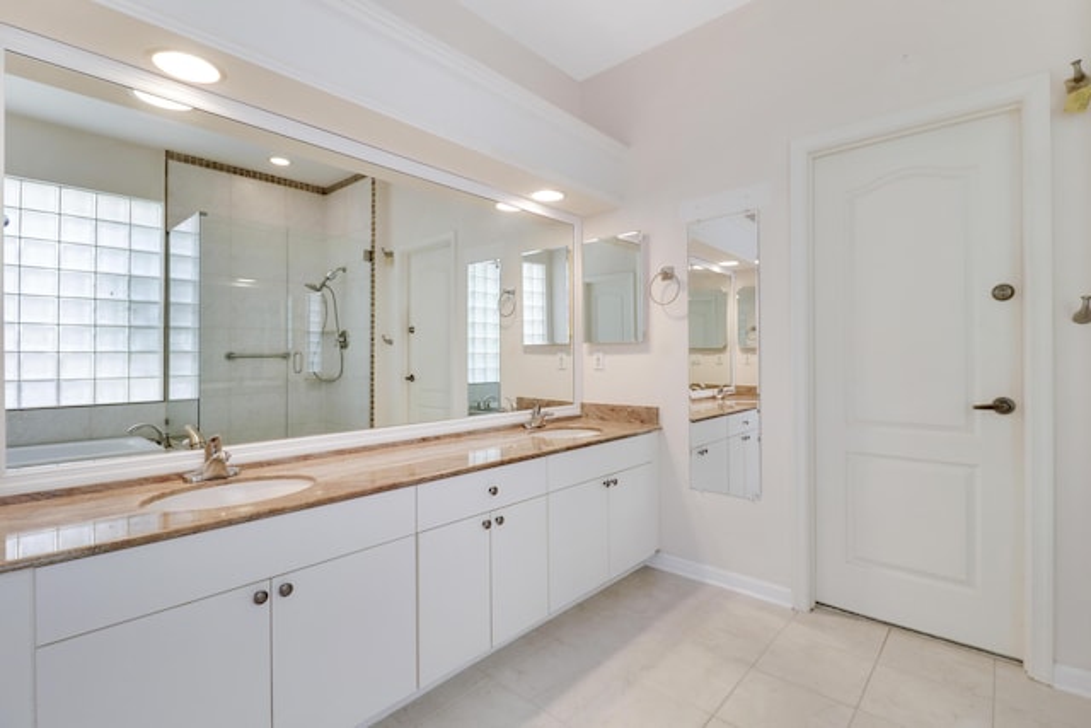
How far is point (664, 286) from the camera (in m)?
2.807
